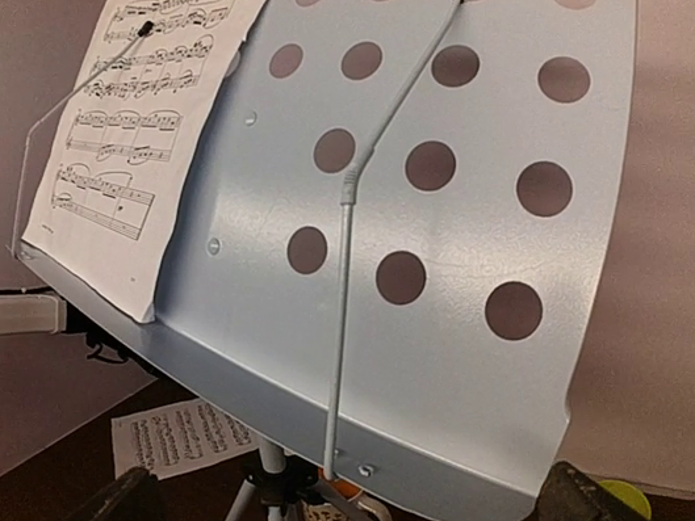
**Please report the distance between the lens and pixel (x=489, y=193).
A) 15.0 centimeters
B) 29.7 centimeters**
A) 15.0 centimeters

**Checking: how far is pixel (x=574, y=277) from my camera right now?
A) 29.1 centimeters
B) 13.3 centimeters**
B) 13.3 centimeters

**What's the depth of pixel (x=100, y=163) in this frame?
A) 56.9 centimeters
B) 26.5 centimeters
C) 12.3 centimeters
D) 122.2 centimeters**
B) 26.5 centimeters

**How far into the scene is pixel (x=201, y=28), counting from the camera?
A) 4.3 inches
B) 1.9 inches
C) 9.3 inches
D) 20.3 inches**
C) 9.3 inches

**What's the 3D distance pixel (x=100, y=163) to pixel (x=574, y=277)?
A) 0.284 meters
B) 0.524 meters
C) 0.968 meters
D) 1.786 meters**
A) 0.284 meters

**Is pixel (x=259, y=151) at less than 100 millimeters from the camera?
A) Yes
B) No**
B) No

